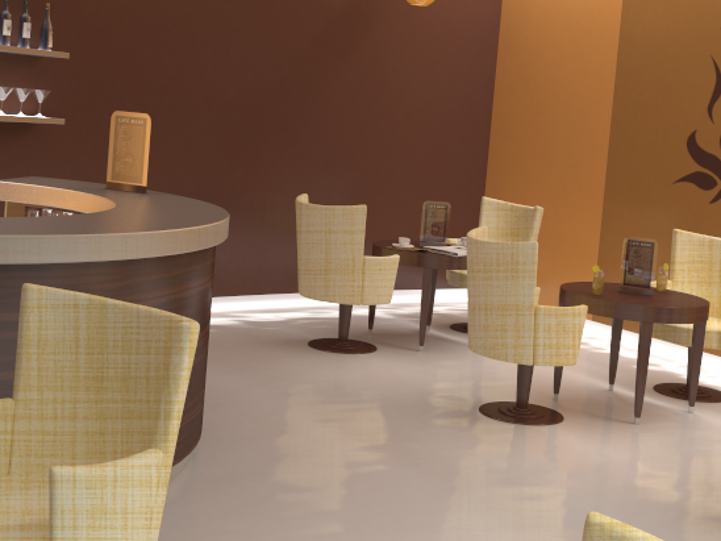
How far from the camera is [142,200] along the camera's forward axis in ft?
18.6

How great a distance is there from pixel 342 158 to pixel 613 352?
320 cm

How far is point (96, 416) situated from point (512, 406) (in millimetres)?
3526

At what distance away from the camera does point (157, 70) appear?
8346 millimetres

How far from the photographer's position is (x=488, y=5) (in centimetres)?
1023

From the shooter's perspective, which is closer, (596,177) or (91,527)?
(91,527)

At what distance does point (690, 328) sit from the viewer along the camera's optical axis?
283 inches

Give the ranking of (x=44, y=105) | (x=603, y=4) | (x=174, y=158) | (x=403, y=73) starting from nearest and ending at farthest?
(x=44, y=105)
(x=174, y=158)
(x=603, y=4)
(x=403, y=73)

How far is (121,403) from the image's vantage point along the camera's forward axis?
355 cm

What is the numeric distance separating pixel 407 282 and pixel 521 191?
4.18 feet

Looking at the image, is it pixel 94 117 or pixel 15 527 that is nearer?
pixel 15 527

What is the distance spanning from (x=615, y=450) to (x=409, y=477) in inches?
50.7

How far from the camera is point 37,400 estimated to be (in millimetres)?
3578

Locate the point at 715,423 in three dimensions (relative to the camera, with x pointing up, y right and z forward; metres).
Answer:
(-0.88, 2.05, 6.78)

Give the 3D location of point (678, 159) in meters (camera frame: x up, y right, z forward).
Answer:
(0.82, 2.37, 8.59)

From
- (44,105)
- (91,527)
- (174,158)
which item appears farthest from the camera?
(174,158)

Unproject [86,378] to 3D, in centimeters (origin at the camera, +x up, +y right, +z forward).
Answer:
(-32, -83, 358)

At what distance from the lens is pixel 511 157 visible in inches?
403

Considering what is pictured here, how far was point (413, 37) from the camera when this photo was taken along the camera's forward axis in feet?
32.3

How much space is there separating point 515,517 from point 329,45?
5.36 meters

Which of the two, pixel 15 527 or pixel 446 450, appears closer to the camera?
pixel 15 527

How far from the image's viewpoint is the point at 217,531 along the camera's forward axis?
4.51 meters

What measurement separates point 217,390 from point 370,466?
1466mm
